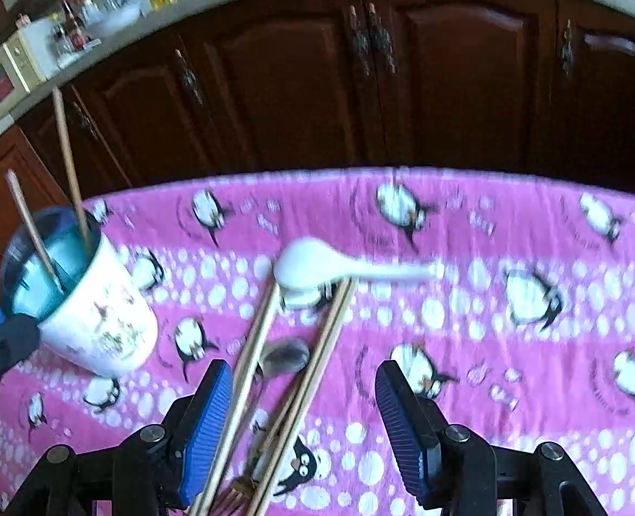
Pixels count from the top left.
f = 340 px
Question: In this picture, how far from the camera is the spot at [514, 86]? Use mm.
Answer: 554mm

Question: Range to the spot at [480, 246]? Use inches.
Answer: 10.1in

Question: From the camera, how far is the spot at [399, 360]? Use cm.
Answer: 23.3cm

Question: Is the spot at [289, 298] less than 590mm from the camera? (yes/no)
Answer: Yes

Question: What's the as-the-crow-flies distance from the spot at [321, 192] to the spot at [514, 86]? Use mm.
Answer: 576mm

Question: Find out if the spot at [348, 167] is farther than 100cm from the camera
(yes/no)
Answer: No

